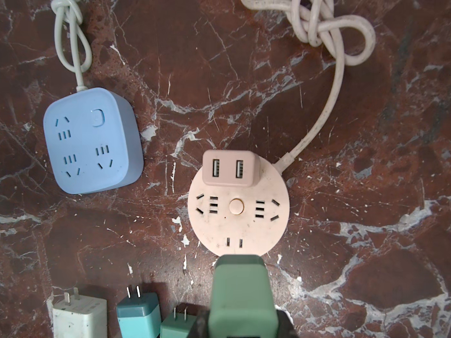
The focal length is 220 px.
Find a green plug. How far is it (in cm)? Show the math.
Pixel: (242, 317)
Endpoints: (208, 321), (278, 321)
Apparent size = 278 - 208 = 70 px
True size ≈ 2.5 cm
Distance = focal length × true size / apparent size = 220 × 2.5 / 70 = 7.9 cm
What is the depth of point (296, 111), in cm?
22.1
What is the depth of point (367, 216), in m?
0.22
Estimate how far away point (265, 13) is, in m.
0.22
